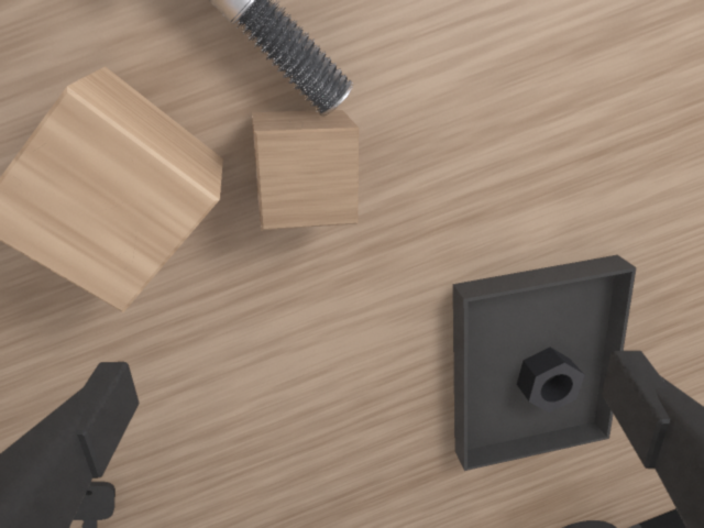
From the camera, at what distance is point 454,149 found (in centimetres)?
27.2

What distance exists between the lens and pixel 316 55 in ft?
0.710

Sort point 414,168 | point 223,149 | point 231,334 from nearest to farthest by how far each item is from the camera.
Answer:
point 223,149 → point 414,168 → point 231,334

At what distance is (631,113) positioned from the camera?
0.282 metres

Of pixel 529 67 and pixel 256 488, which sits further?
pixel 256 488

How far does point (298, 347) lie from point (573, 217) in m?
0.168

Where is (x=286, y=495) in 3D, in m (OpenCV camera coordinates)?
(-0.042, 0.149, 0.353)

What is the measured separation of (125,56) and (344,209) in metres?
0.111

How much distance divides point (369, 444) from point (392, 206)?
15.9 centimetres

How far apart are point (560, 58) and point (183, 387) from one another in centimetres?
25.8

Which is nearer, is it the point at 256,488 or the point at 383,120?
the point at 383,120

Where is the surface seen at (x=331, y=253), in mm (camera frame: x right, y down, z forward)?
(-11, -5, 284)

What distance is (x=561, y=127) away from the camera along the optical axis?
278 millimetres

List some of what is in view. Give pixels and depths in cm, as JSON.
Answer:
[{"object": "nut", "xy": [553, 387], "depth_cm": 34.3}, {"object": "tray", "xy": [524, 333], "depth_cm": 32.8}, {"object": "block", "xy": [107, 189], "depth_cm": 19.1}, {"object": "cube", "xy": [306, 168], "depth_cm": 22.0}, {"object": "key", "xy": [97, 504], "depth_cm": 32.3}]

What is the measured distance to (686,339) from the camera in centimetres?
35.9

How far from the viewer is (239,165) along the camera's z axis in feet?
0.840

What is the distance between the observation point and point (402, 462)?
0.359 metres

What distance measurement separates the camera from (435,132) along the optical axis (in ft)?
0.875
